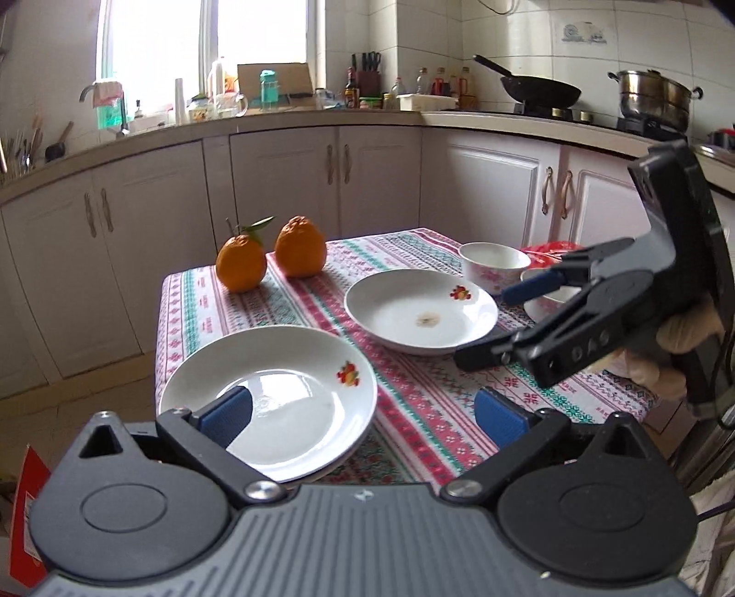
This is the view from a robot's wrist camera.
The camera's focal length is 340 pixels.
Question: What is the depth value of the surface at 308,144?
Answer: 1074 millimetres

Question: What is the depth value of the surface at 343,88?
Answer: 1477 millimetres

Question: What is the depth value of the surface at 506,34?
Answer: 1164 millimetres

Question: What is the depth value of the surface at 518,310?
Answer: 451 millimetres

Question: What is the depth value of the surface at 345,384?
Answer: 301 millimetres

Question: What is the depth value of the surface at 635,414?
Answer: 259 millimetres

